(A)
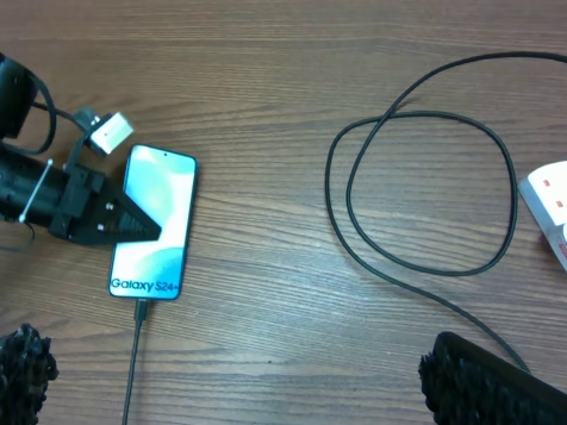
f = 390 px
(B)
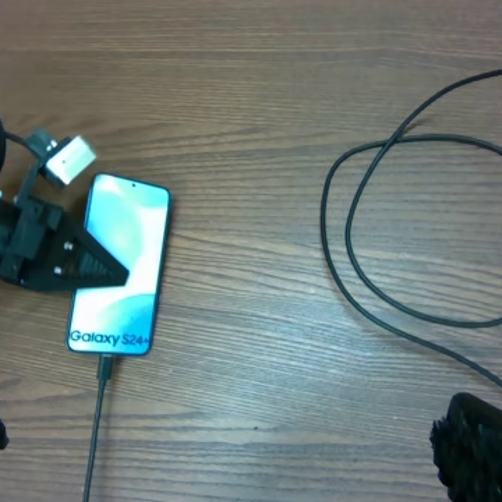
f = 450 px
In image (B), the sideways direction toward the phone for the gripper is left.
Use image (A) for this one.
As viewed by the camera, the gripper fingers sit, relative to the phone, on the right.
